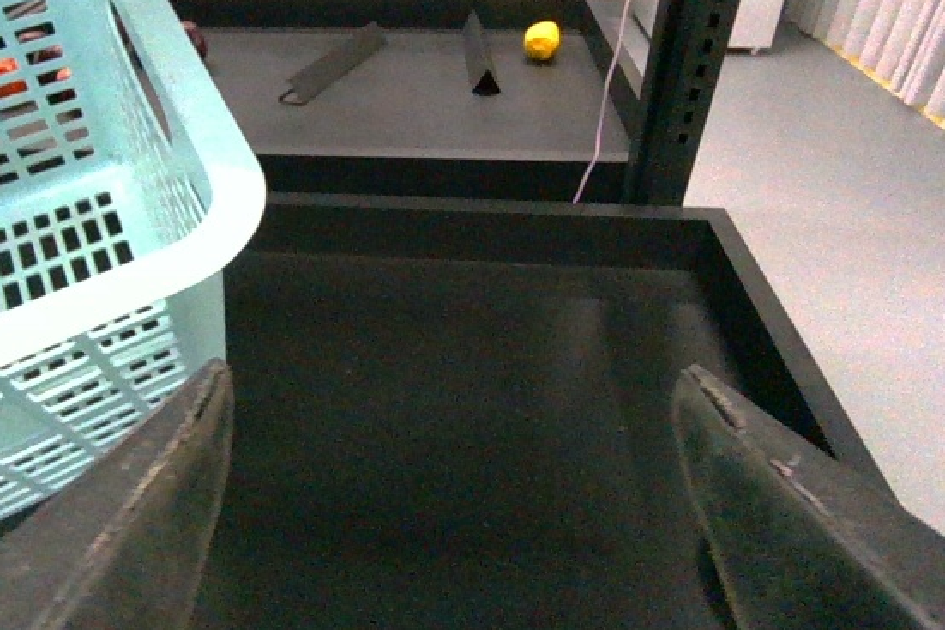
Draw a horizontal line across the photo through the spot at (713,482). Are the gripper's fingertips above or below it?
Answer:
above
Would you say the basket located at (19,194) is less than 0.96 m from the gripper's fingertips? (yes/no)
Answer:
yes
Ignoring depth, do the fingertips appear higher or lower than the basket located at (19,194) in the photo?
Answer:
lower
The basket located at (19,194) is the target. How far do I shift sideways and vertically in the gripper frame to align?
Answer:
0.253 m to the left, 0.128 m down
